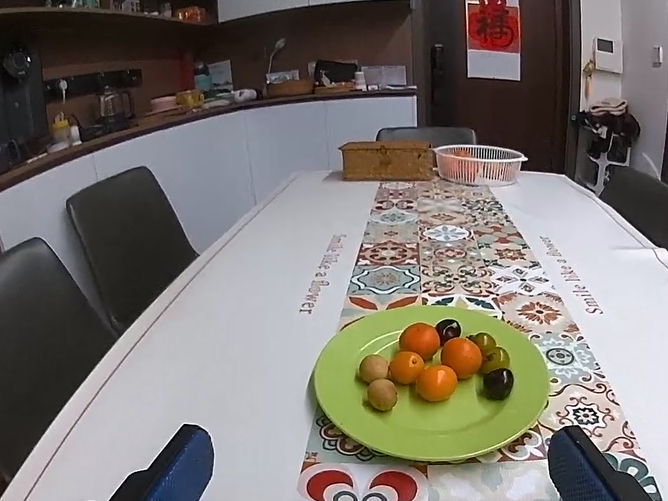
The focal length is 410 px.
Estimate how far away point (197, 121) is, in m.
1.439
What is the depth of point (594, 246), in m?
0.682
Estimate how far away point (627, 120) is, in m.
1.775
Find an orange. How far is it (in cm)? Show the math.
Position in the image: (460, 353)
Opposite edges: (446, 342), (477, 370)
Size in pixels = √((477 - 446)² + (370 - 342)²) = 42 px
Actual size ≈ 4.0 cm
Depth = focal length · actual size / size in pixels = 410 · 4.0 / 42 = 39.0 cm
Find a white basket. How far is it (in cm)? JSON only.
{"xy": [464, 165], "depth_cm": 102.7}
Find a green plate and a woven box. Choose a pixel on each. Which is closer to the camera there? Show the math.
Green plate: at (464, 425), depth ≈ 33.6 cm
Woven box: at (405, 159), depth ≈ 108.5 cm
Comparison: 33.6 < 108.5
Answer: green plate
